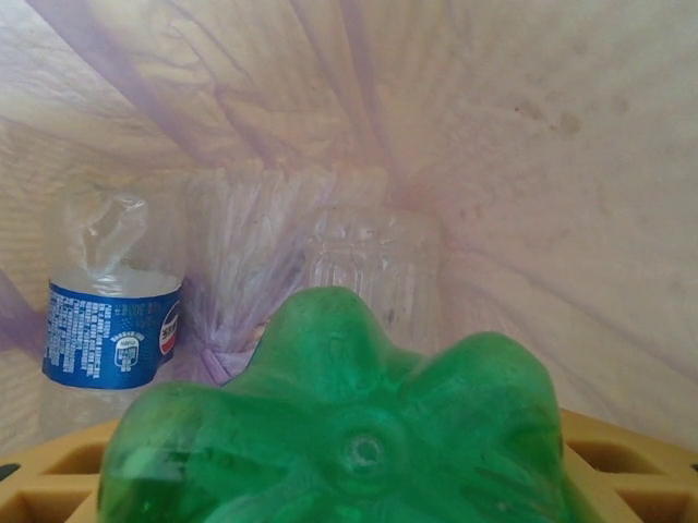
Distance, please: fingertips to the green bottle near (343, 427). I estimate 0.037 m.
